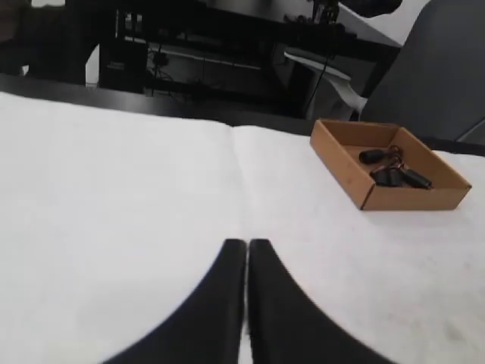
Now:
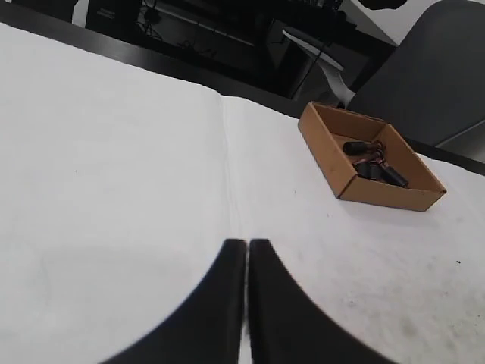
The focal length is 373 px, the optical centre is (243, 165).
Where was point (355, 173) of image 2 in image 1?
[373, 182]
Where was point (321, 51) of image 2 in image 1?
[326, 65]
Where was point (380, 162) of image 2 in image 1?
[399, 167]
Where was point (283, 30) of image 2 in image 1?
[285, 52]
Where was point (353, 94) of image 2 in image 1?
[365, 100]
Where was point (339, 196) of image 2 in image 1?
[361, 208]
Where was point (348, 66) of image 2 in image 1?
[355, 75]
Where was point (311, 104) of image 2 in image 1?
[319, 121]
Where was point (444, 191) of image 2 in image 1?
[469, 186]
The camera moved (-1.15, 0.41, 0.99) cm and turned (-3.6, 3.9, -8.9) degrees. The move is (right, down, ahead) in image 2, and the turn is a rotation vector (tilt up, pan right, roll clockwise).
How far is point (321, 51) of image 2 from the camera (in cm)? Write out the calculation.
In image 1: (326, 65)
Lens distortion: small
With the camera's turn undone = (326, 65) rotated by (3.6, -3.9, 8.9) degrees = (317, 53)
Disparity in x = 317 - 321 = -4 px, too small to triangulate
Depth by eye ≈ 126.0 cm
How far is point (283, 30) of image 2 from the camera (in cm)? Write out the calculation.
In image 1: (285, 52)
Lens distortion: small
With the camera's turn undone = (285, 52) rotated by (3.6, -3.9, 8.9) degrees = (279, 33)
Disparity in x = 279 - 283 = -4 px, too small to triangulate
Depth by eye ≈ 123.6 cm
